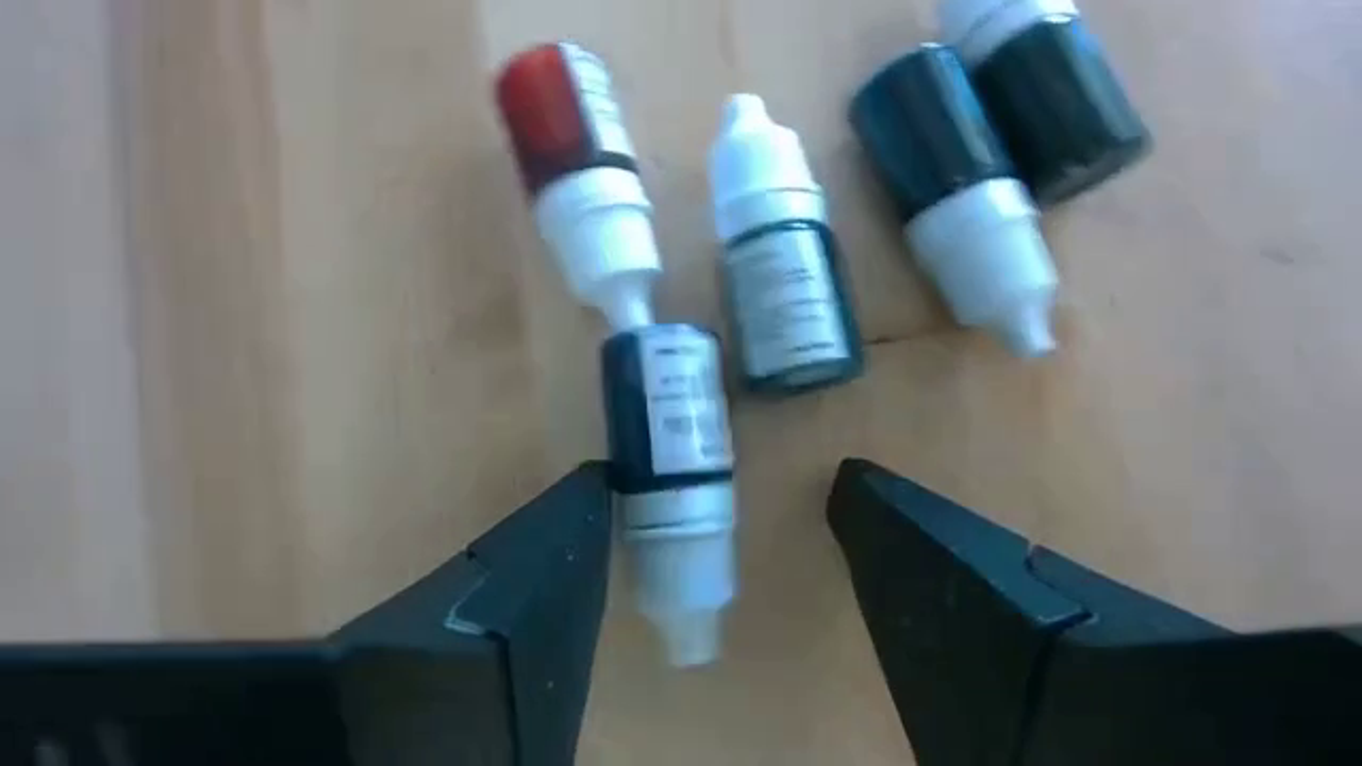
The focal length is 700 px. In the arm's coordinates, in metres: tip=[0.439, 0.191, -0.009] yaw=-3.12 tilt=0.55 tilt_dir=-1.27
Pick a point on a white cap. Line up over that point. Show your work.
White cap: at (684, 567)
Going straight down, the gripper lands at: (745, 499)
Offset right in the picture ≈ -0.007 m
Offset up in the picture ≈ -0.009 m
Picture right, in the arm's axes = (cos(yaw), sin(yaw)) = (cos(-3.12), sin(-3.12)) = (-1.000, -0.022)
Picture up, in the arm's axes = (-sin(yaw), cos(yaw)) = (0.022, -1.000)
Move = offset right * picture right + offset up * picture up = -0.007 * (-1.000, -0.022) + (-0.009) * (0.022, -1.000) = (0.007, 0.009) m
Target = tip + move = (0.439, 0.191) + (0.007, 0.009) = (0.446, 0.200) m
Distance to move = sqrt(0.007^2 + 0.009^2) = 0.011 m
Lined up already (within 0.02 m)? 0.011 < 0.02, so yes
